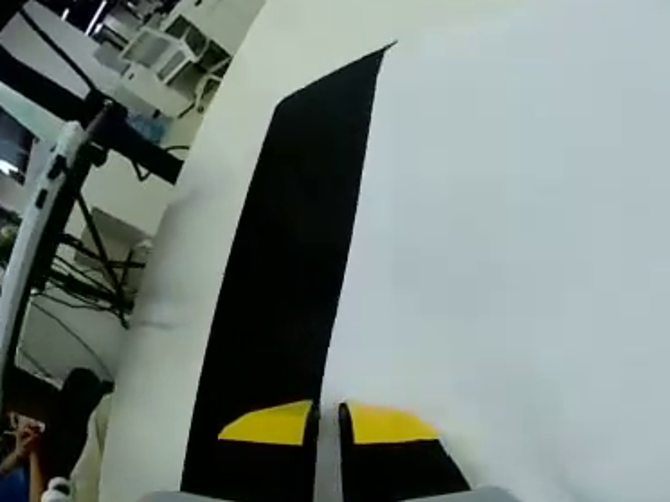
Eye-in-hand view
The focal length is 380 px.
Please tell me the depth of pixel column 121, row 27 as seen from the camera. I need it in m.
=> roughly 4.043 m
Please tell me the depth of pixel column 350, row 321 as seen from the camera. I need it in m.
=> roughly 0.156 m
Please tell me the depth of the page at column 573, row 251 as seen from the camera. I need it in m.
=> roughly 0.103 m
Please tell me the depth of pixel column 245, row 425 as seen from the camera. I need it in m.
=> roughly 0.089 m
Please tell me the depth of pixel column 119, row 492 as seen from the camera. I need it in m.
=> roughly 0.227 m
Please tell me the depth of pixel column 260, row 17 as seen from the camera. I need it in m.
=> roughly 0.500 m
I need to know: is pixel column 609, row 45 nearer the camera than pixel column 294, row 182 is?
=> yes
